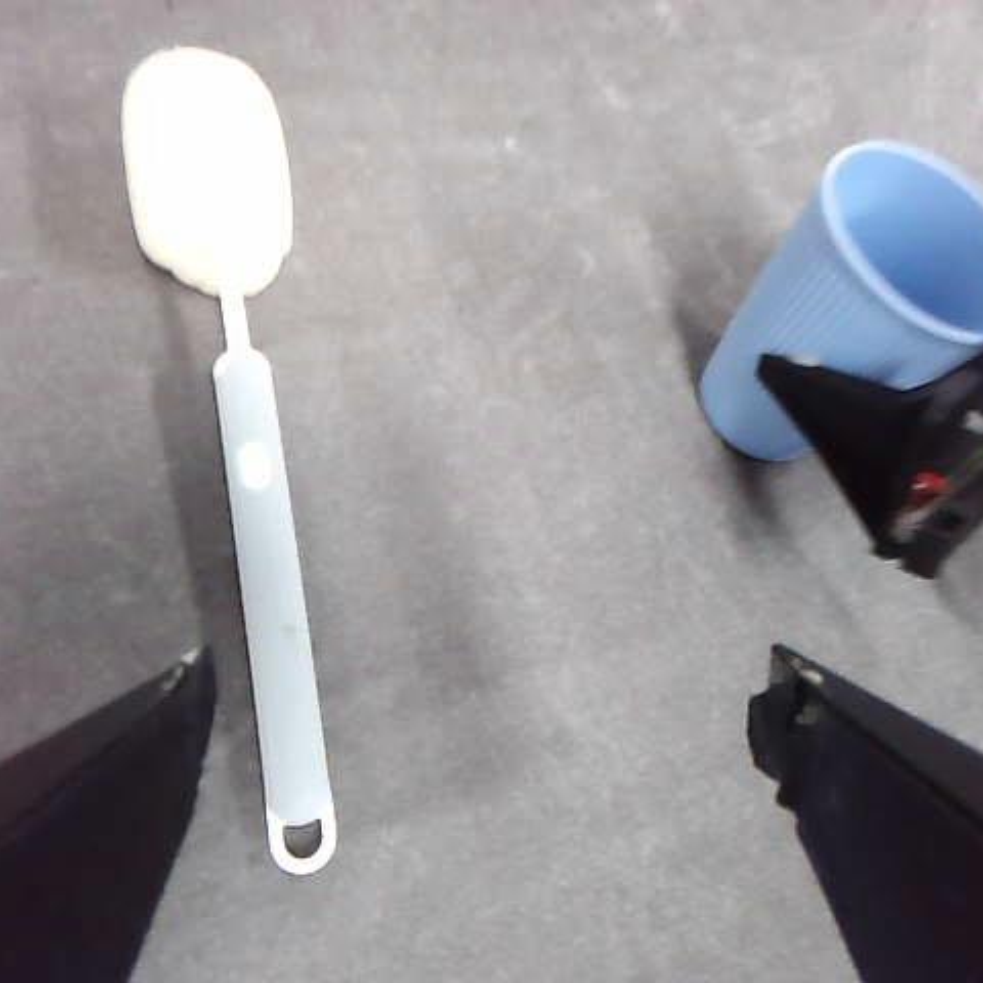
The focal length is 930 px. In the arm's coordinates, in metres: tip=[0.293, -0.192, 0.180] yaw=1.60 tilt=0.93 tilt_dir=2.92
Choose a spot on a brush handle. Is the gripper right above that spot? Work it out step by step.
Brush handle: pixel (295, 777)
Spot straight below the gripper: (315, 866)
Gap right in the image ≈ -0.008 m
Gap up in the image ≈ 0.022 m
Image right, in the arm's axes = (cos(yaw), sin(yaw)) = (cos(1.60), sin(1.60)) = (-0.029, 1.000)
Image up, in the arm's axes = (-sin(yaw), cos(yaw)) = (-1.000, -0.029)
Move = gap right × image right + gap up × image up = -0.008 × (-0.029, 1.000) + 0.022 × (-1.000, -0.029) = (-0.022, -0.009) m
New position = tip + move = (0.293, -0.192) + (-0.022, -0.009) = (0.271, -0.201) m
Distance to move = √((-0.022)² + (-0.009)²) = 0.024 m
Lined up (within 0.02 m)? 0.024 ≥ 0.02, so no
